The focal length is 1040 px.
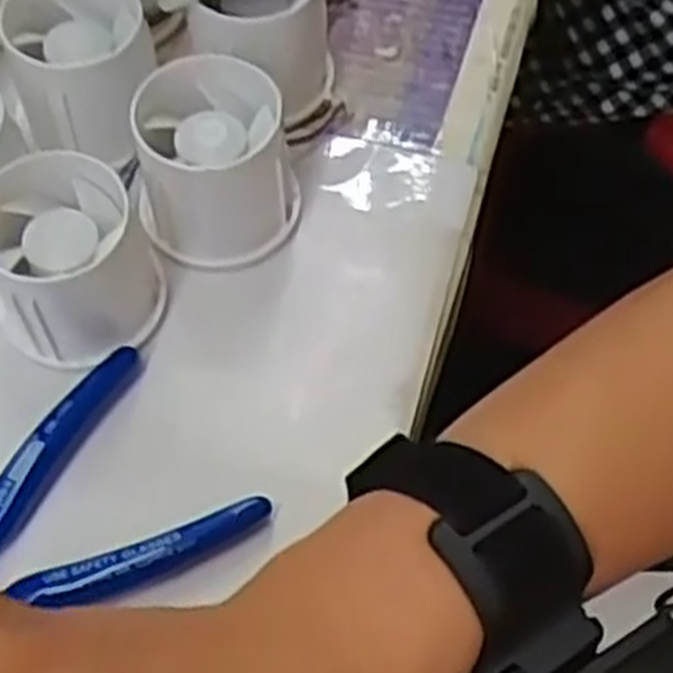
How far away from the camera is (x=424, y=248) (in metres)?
0.390

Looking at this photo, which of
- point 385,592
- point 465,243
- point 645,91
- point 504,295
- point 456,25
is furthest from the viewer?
point 504,295

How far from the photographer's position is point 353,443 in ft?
1.117

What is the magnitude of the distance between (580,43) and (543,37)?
0.030 m

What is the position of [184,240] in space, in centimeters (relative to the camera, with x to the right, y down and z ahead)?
(-5.4, -3.4, 37.6)

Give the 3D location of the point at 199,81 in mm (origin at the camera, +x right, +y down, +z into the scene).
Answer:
(-48, -87, 369)

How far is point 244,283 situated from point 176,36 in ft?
0.385

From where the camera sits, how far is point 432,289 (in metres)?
0.380

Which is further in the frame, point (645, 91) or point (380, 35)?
point (645, 91)

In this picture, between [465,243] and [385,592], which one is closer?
[385,592]

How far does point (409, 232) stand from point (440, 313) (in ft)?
0.119

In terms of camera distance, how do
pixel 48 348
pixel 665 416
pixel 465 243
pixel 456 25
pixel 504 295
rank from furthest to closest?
pixel 504 295 → pixel 456 25 → pixel 465 243 → pixel 48 348 → pixel 665 416

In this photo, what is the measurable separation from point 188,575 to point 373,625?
9.7 centimetres

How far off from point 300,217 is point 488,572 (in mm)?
179

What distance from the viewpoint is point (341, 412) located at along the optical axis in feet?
1.136

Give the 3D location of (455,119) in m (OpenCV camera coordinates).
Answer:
(0.047, -0.085, 0.420)

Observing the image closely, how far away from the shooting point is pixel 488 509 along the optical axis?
9.93 inches

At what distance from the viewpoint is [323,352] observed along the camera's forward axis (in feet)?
1.189

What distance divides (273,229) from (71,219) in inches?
2.89

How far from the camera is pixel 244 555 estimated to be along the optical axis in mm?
321

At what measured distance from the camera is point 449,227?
0.393 metres

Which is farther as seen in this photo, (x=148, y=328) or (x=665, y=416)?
(x=148, y=328)

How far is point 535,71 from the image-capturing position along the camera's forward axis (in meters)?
0.771
